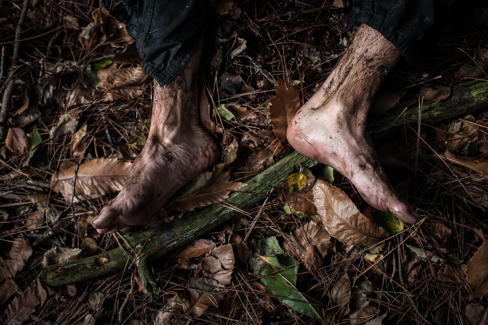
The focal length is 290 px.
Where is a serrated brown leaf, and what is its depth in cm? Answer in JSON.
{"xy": [93, 177], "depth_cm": 51.1}
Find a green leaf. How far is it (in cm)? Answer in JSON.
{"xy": [288, 286], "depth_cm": 44.0}
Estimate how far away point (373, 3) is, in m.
0.388
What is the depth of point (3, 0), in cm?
61.1
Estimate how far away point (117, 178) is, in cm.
50.2
